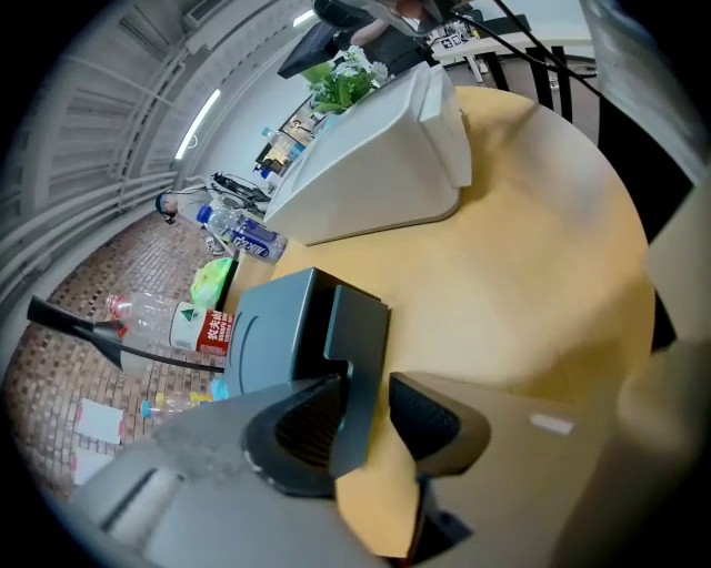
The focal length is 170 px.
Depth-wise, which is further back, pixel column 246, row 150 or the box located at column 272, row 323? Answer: Pixel column 246, row 150
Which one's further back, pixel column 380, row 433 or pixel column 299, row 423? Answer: Pixel column 380, row 433
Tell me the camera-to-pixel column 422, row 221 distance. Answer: 135 millimeters
